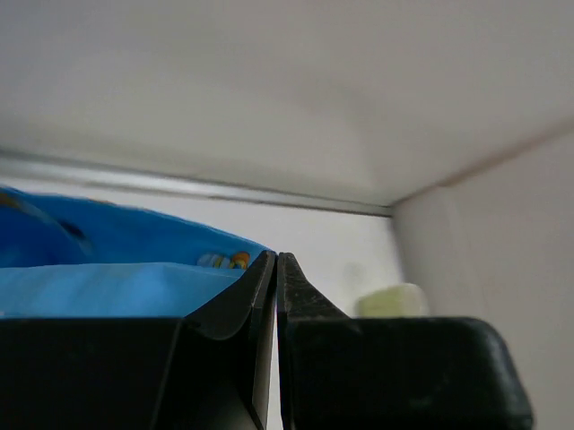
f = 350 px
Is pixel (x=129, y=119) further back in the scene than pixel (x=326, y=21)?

yes

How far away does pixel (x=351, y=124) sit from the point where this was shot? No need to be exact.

Somewhere near 50 centimetres.

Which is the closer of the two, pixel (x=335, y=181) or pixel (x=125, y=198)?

Pixel (x=125, y=198), by the look of it.

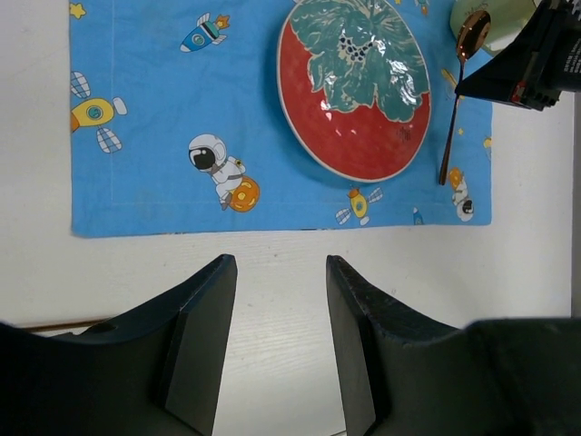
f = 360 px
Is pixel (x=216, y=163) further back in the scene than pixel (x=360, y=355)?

yes

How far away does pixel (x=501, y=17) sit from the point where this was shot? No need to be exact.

Somewhere near 43 centimetres.

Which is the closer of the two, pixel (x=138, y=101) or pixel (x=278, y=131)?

Pixel (x=138, y=101), by the look of it.

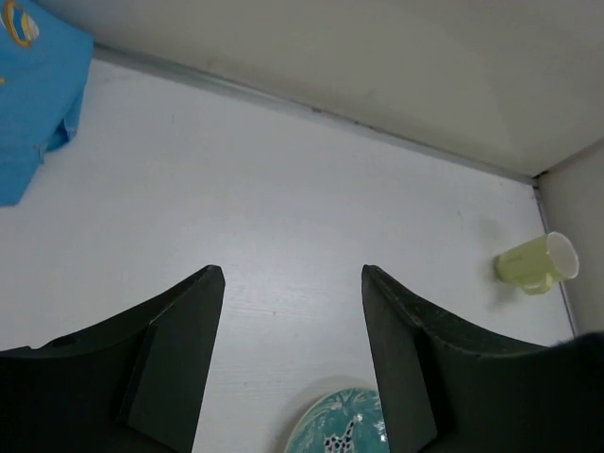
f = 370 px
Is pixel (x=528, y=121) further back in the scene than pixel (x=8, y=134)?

yes

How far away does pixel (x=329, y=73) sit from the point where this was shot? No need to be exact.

Somewhere near 59 centimetres.

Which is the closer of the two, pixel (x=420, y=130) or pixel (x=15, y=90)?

Pixel (x=15, y=90), by the look of it.

